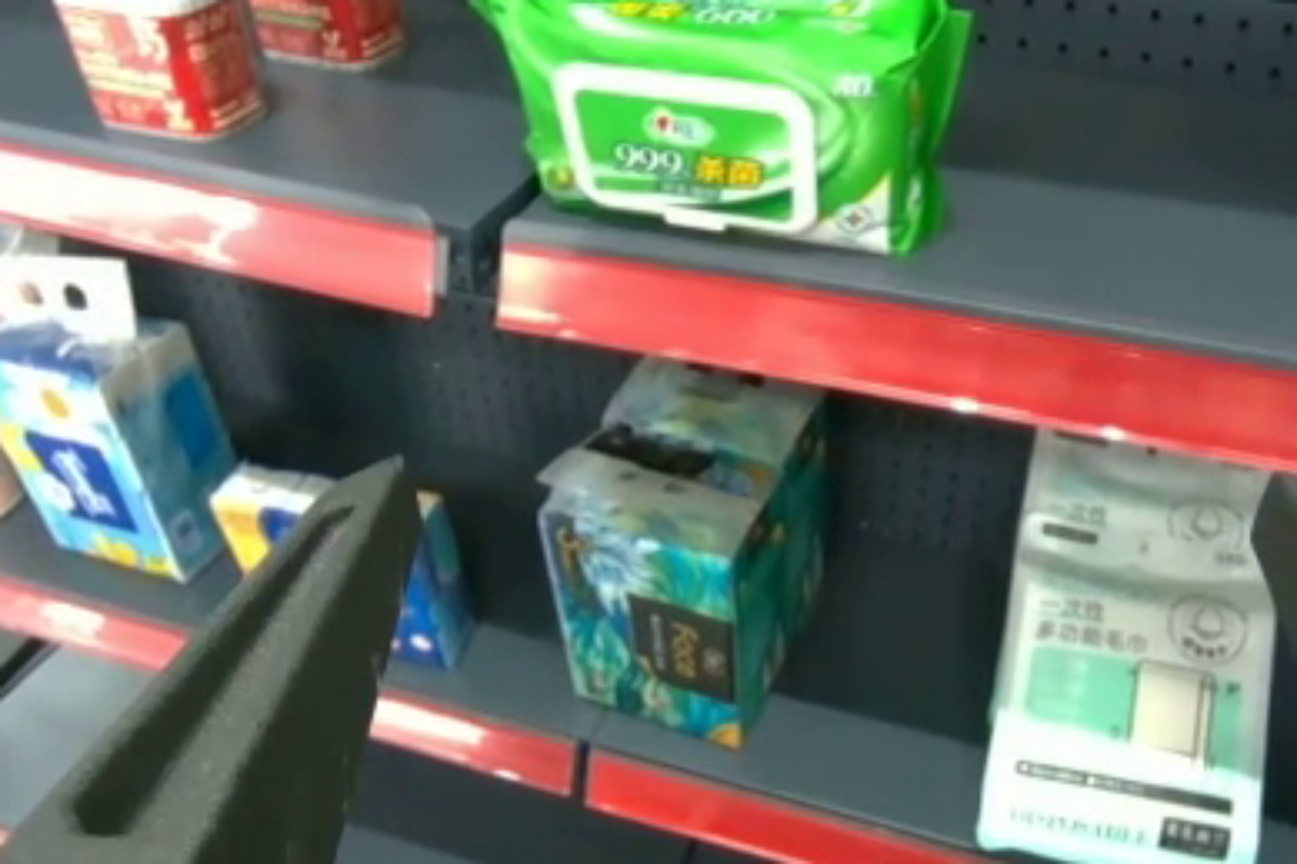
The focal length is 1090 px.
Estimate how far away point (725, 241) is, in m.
0.499
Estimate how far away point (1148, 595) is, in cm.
74.0
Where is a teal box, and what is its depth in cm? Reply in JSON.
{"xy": [101, 405], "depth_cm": 75.1}
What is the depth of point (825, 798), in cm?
73.4
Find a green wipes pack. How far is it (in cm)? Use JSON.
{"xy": [738, 98], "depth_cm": 43.9}
